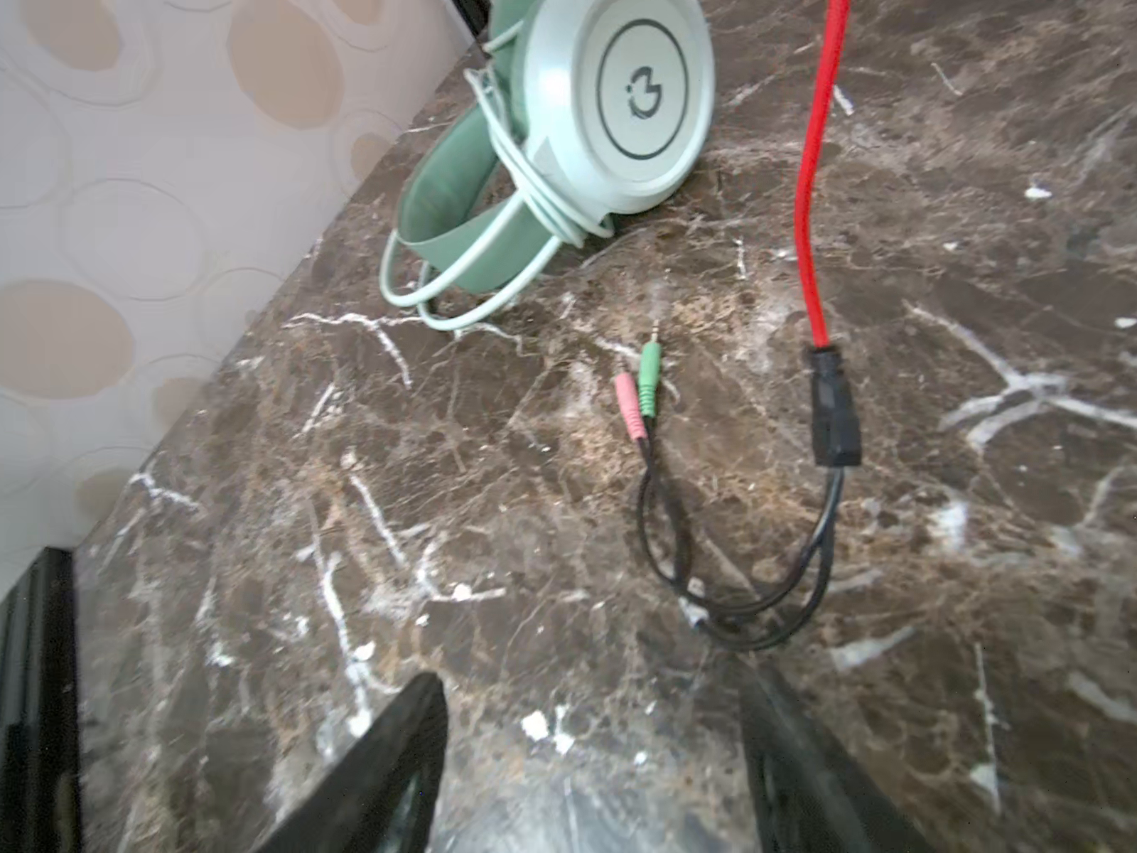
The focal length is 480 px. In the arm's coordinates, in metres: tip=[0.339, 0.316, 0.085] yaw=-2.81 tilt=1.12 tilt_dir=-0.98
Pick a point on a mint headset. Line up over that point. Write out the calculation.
Mint headset: at (593, 87)
Where the gripper would land: (698, 716)
Offset right in the picture ≈ 0.006 m, after correcting for the viewing angle (in raw pixels, the point is left of the landing spot)
Offset up in the picture ≈ 0.219 m
Picture right, in the arm's axes = (cos(yaw), sin(yaw)) = (cos(-2.81), sin(-2.81)) = (-0.946, -0.326)
Picture up, in the arm's axes = (-sin(yaw), cos(yaw)) = (0.326, -0.946)
Move = offset right × picture right + offset up × picture up = 0.006 × (-0.946, -0.326) + 0.219 × (0.326, -0.946) = (0.066, -0.209) m
New position = tip + move = (0.339, 0.316) + (0.066, -0.209) = (0.405, 0.107) m
Length of the move = √(0.066² + (-0.209)²) = 0.219 m
Lined up to begin with (within 0.02 m)? 0.219 ≥ 0.02, so no
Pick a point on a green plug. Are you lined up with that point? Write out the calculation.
Green plug: at (649, 365)
Where the gripper would land: (698, 716)
Offset right in the picture ≈ -0.003 m
Offset up in the picture ≈ 0.126 m
Picture right, in the arm's axes = (cos(yaw), sin(yaw)) = (cos(-2.81), sin(-2.81)) = (-0.946, -0.326)
Picture up, in the arm's axes = (-sin(yaw), cos(yaw)) = (0.326, -0.946)
Move = offset right × picture right + offset up × picture up = -0.003 × (-0.946, -0.326) + 0.126 × (0.326, -0.946) = (0.044, -0.118) m
New position = tip + move = (0.339, 0.316) + (0.044, -0.118) = (0.383, 0.198) m
Length of the move = √(0.044² + (-0.118)²) = 0.126 m
Lined up (within 0.02 m)? 0.126 ≥ 0.02, so no
